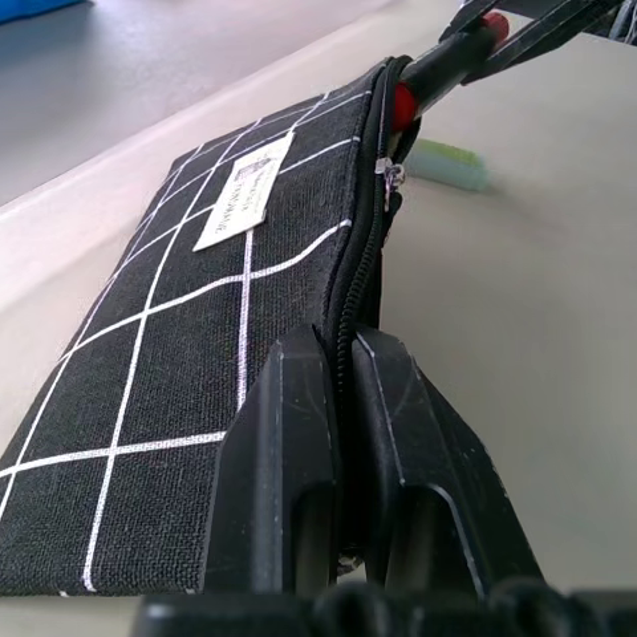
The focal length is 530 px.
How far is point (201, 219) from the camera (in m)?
0.18
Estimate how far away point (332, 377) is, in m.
0.09
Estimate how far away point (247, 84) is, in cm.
36.4
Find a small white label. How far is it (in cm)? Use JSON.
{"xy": [240, 206], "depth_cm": 16.3}
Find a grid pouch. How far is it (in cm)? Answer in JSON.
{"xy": [93, 503], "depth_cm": 12.2}
